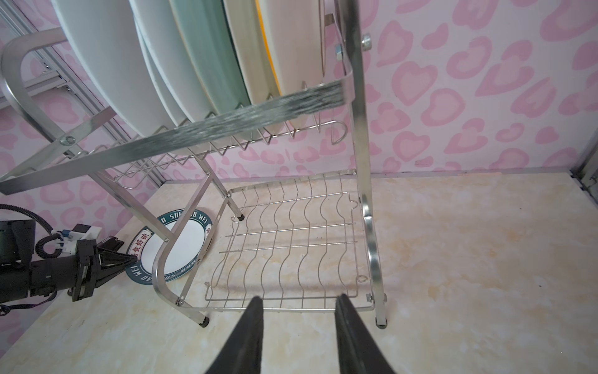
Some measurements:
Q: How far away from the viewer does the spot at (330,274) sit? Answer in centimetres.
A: 37.9
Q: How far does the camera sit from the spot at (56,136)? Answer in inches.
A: 8.6
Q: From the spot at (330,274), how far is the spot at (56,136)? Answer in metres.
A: 0.404
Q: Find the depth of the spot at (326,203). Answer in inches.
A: 19.7
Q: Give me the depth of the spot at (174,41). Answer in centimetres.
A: 11.6
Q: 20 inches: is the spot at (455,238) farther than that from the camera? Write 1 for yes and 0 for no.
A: 0
